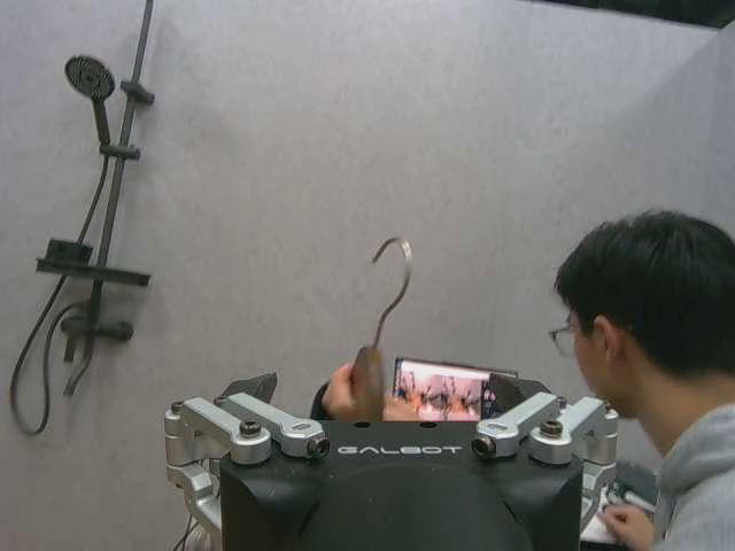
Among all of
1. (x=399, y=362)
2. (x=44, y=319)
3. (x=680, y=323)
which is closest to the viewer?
(x=680, y=323)

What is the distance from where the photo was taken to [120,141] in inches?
51.60

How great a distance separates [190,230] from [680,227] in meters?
1.233

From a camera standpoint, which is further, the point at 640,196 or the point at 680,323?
the point at 640,196

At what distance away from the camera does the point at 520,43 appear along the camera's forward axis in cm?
143.5

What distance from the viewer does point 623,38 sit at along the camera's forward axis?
57.07 inches

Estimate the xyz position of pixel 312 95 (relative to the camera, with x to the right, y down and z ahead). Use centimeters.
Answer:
(-15.6, -57.1, 140.0)

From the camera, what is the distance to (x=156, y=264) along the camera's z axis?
1354 millimetres

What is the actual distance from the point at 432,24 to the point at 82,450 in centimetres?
169.0

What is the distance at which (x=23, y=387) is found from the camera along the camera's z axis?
131.8 cm

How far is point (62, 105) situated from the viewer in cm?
136.8

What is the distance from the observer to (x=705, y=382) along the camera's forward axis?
0.493 meters

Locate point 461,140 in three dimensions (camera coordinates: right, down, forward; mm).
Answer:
(308, -434, 1411)

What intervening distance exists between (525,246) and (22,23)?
5.569ft

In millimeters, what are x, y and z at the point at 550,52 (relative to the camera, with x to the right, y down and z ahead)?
(603, -730, 1437)

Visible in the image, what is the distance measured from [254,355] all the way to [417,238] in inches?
23.97

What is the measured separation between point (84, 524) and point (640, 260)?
5.144 ft

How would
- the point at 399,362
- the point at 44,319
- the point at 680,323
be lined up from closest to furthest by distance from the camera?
the point at 680,323
the point at 399,362
the point at 44,319

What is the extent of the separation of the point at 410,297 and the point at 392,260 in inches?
5.06

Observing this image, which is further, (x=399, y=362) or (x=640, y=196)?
(x=640, y=196)

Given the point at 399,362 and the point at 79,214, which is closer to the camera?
the point at 399,362

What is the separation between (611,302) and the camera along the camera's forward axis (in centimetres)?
54.6

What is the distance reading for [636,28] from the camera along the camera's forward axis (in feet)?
4.748
